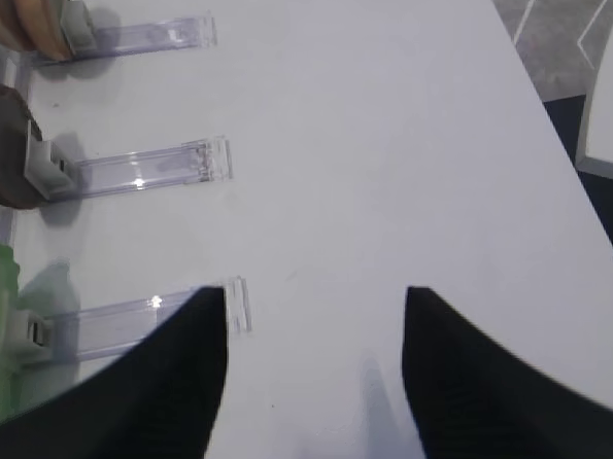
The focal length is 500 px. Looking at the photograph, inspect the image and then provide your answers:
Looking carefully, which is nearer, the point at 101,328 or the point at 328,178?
the point at 101,328

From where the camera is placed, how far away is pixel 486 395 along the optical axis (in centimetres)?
7.3

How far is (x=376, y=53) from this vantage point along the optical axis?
456 millimetres

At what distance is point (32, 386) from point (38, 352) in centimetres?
2.4

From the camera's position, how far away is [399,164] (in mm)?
403

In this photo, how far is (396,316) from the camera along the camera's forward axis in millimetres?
348

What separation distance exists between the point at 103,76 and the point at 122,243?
17.0 cm

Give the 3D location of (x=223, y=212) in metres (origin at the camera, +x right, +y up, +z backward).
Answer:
(-0.064, 0.013, -0.387)

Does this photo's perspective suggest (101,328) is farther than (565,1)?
No

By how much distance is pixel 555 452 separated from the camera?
0.183ft

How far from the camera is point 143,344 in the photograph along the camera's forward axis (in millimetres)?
91

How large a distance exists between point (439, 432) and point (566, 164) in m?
0.36

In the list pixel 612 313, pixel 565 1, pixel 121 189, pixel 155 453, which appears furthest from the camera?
pixel 565 1

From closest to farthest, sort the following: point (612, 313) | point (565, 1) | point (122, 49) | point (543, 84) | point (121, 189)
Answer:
point (612, 313)
point (121, 189)
point (122, 49)
point (543, 84)
point (565, 1)

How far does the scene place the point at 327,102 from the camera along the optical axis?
433 millimetres

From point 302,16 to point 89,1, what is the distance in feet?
0.69

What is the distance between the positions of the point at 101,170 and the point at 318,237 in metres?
0.18

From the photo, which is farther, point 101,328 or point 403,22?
point 403,22

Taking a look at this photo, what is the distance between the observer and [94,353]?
34.0 centimetres

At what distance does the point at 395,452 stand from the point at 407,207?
17.2 cm

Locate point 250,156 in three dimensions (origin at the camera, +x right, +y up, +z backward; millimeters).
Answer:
(-45, 59, -409)

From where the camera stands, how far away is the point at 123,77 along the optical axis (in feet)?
1.47

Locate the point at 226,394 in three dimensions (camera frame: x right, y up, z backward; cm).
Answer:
(-5.1, -10.5, -32.7)
